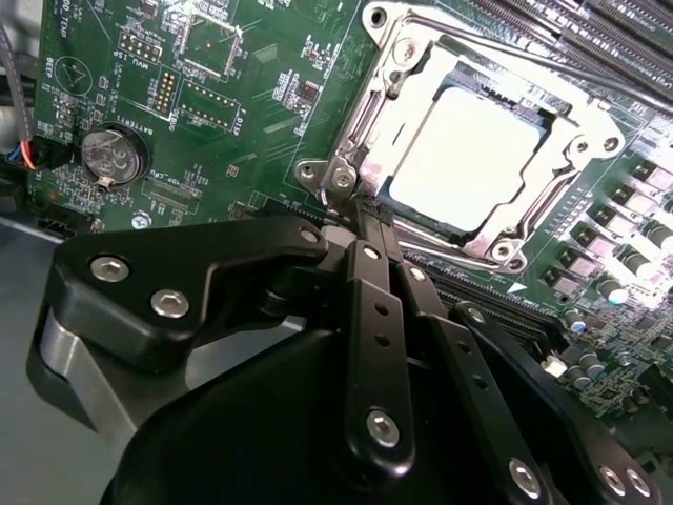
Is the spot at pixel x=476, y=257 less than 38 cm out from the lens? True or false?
True.
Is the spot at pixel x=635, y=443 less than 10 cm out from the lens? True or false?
False.
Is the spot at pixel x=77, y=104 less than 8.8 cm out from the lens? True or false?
False.
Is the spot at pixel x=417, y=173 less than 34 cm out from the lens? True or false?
True.
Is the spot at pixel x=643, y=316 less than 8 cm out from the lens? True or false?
False.
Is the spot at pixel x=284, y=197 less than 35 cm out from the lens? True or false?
True.
